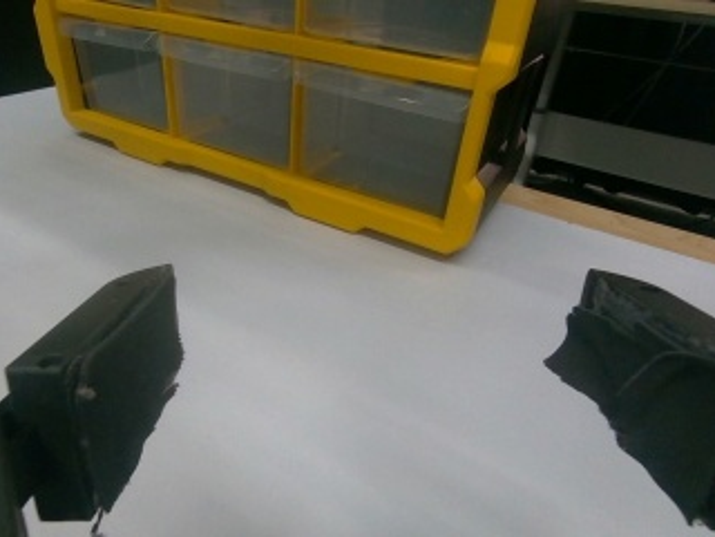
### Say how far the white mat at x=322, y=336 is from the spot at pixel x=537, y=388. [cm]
It comes to 10.7 cm.

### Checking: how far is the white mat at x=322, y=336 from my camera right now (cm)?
Around 25.0 cm.

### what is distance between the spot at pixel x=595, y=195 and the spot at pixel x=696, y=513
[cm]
Approximately 175.3 cm.

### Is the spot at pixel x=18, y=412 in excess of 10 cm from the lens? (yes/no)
no

